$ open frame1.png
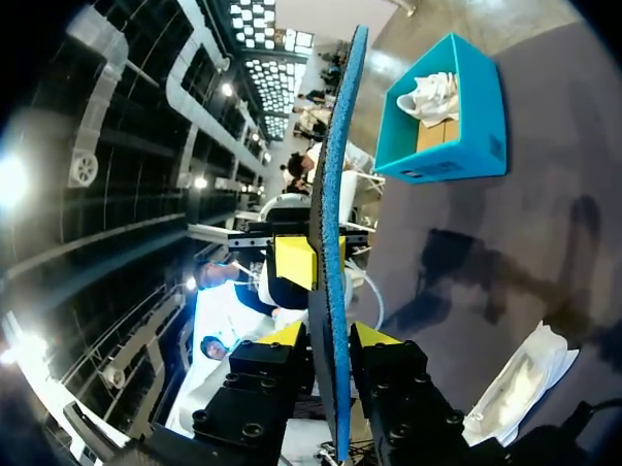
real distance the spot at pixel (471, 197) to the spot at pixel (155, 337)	713.2 cm.
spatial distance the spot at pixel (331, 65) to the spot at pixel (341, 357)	781.9 cm.
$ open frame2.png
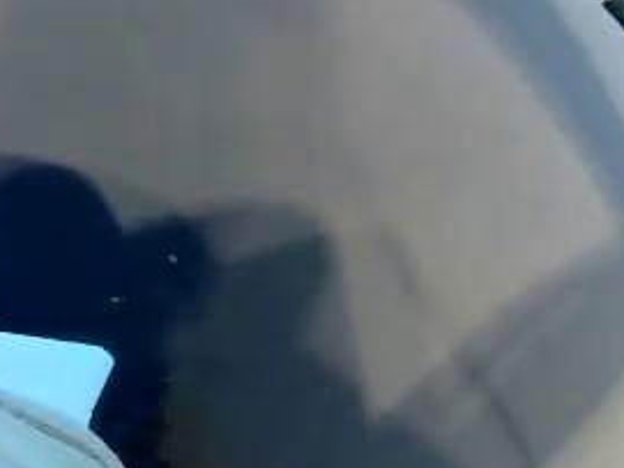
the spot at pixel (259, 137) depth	16.9 cm.
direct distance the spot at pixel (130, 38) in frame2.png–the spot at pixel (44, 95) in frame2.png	3.6 cm.
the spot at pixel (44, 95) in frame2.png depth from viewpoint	13.5 cm.
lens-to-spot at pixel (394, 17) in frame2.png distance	21.1 cm.
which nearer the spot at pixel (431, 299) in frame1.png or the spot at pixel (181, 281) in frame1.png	The spot at pixel (431, 299) in frame1.png.
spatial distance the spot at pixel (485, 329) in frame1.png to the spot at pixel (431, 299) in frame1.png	18.3 cm.
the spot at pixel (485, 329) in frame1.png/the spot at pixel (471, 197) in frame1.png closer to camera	The spot at pixel (485, 329) in frame1.png.
